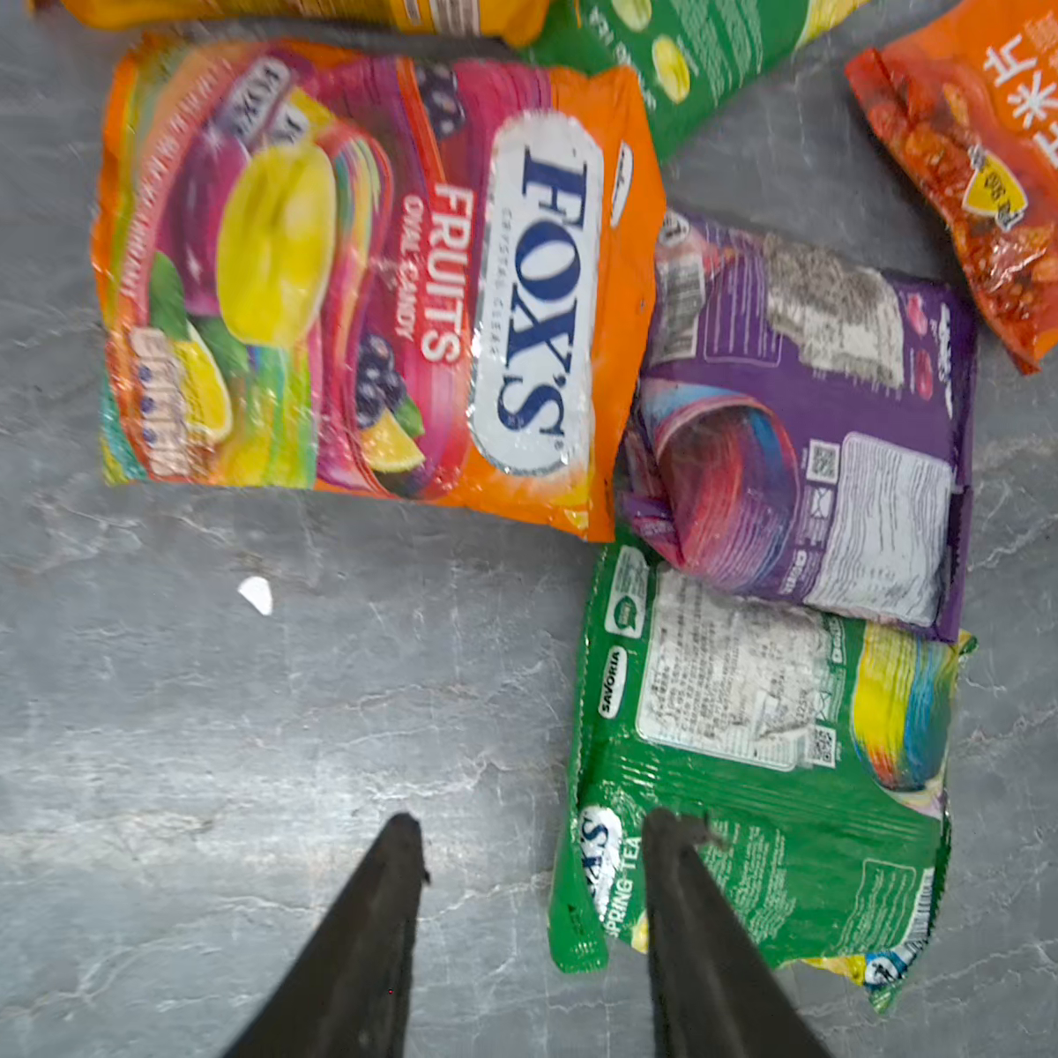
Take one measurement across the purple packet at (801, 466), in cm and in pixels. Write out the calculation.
Actual size ≈ 11.4 cm
Opposite edges: (771, 599), (848, 262)
Size in the image = √((848 − 771)² + (599 − 262)²) = 346 px
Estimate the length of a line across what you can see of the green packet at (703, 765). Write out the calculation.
Actual size ≈ 13.6 cm
Opposite edges: (573, 749), (945, 795)
Size in the image = √((945 − 573)² + (795 − 749)²) = 375 px
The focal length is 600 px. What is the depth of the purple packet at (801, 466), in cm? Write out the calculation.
Distance = focal length × actual size / size in the image = 600 × 11.4 / 346 = 19.8 cm
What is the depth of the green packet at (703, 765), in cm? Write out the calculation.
Distance = focal length × actual size / size in the image = 600 × 13.6 / 375 = 21.8 cm
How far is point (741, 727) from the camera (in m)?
0.201
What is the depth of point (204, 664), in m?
0.190
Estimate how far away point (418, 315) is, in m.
0.167
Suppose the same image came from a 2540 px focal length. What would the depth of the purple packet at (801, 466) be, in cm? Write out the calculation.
Distance = focal length × actual size / size in the image = 2540 × 11.4 / 346 = 83.7 cm
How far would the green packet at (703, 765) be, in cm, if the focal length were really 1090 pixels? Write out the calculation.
Distance = focal length × actual size / size in the image = 1090 × 13.6 / 375 = 39.5 cm
